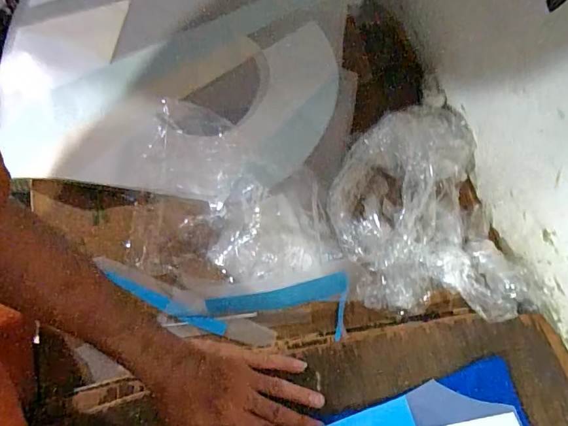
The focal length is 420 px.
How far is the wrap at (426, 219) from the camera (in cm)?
50.6
